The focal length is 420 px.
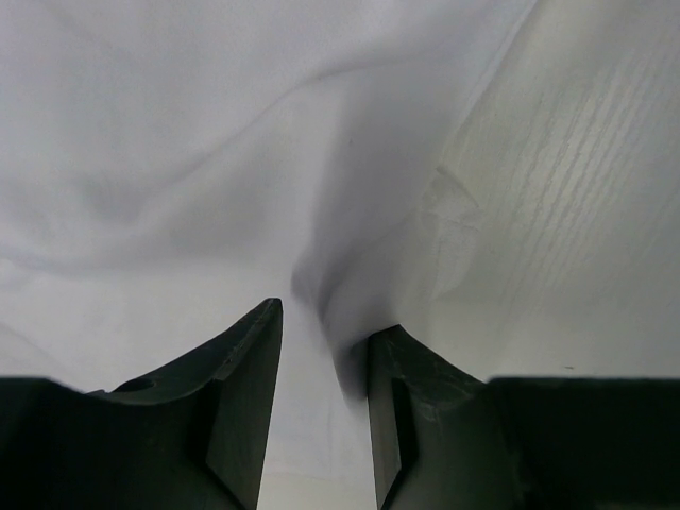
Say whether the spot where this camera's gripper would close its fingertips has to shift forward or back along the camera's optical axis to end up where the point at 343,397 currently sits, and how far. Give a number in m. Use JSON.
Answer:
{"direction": "forward", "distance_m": 0.031}

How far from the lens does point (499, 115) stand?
4.53 inches

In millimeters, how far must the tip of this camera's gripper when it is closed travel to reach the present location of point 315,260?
17

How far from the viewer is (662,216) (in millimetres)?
119

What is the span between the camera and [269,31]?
0.386ft

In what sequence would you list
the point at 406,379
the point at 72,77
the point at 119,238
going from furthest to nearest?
the point at 119,238 > the point at 72,77 > the point at 406,379

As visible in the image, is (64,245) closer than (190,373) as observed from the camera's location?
No

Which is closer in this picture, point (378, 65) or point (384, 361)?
point (384, 361)

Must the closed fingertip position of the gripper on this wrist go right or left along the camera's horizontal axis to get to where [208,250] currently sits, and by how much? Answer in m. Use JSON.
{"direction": "left", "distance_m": 0.043}

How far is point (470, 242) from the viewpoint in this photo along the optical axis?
136 mm

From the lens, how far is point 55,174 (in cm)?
15.9

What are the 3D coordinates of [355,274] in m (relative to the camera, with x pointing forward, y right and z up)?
(0.146, 0.007, -0.004)

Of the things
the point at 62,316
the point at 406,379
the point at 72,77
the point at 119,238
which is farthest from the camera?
the point at 62,316

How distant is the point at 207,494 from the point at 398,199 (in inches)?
3.72

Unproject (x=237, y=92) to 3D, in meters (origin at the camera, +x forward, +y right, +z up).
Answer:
(0.127, -0.030, 0.052)

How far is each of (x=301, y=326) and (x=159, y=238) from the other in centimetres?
6.6

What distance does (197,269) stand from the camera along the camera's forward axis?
167 mm

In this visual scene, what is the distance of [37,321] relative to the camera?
208mm

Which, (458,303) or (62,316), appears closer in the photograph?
(458,303)

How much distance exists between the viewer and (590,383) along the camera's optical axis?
34mm

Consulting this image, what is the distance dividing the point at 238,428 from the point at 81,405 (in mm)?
52

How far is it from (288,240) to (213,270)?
0.122 feet

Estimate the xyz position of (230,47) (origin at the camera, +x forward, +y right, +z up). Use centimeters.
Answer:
(12.2, -3.1, 6.4)

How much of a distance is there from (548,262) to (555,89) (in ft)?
0.18

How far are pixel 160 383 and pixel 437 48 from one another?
10.5 cm

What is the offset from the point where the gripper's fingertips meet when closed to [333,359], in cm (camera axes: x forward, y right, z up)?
(1.6, 0.5, -2.2)

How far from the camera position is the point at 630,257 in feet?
0.42
